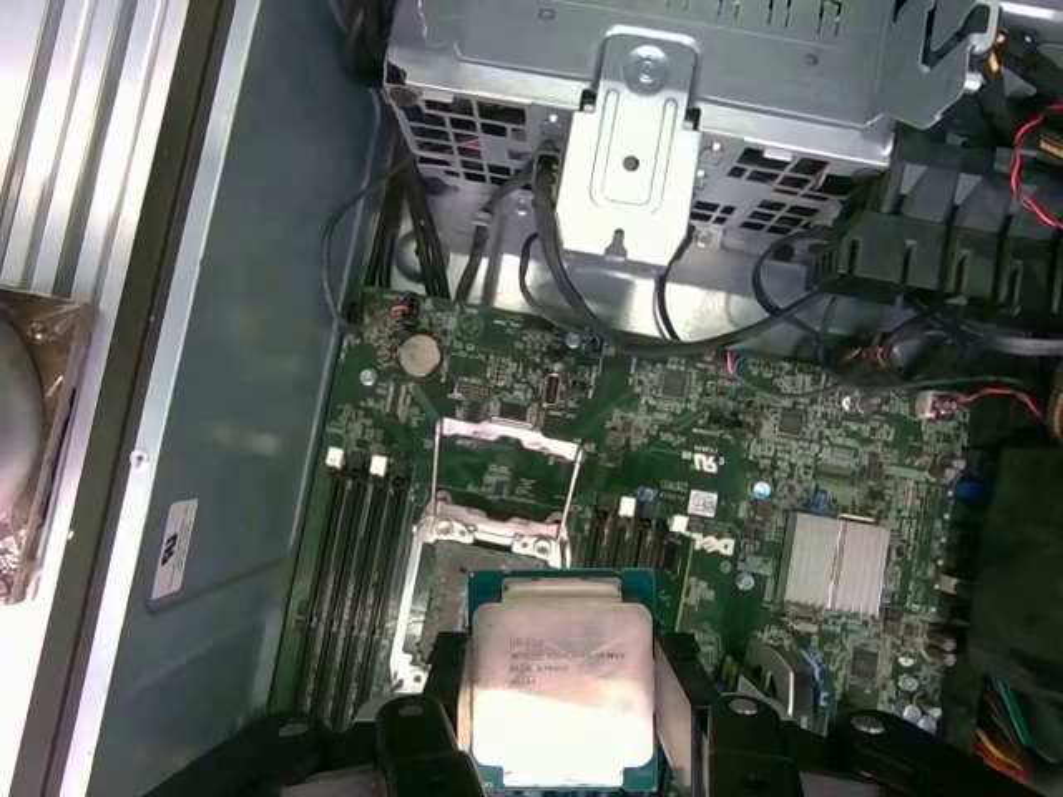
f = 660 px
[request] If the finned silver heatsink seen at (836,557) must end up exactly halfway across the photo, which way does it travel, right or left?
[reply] Left.
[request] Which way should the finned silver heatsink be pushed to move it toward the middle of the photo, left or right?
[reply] Left.
